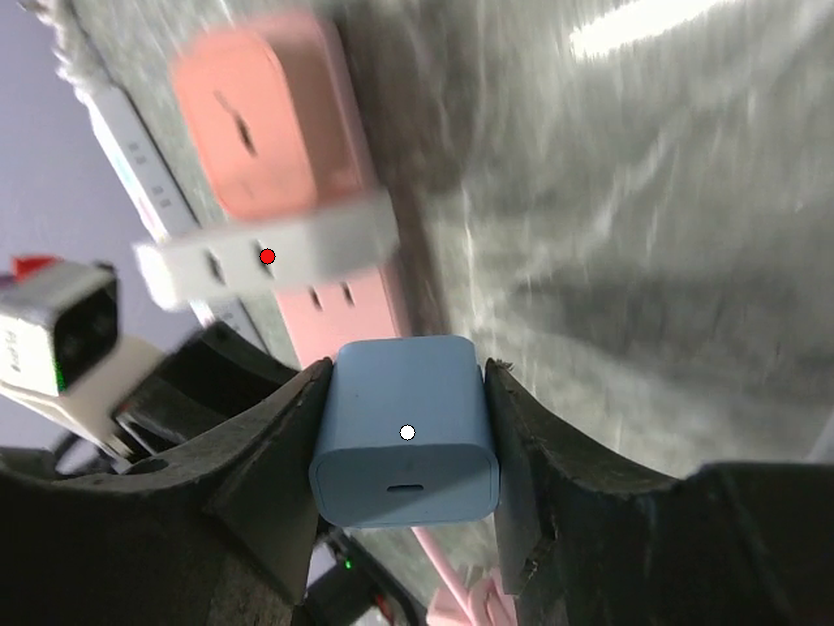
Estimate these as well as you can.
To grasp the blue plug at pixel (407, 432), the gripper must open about 38 millimetres.
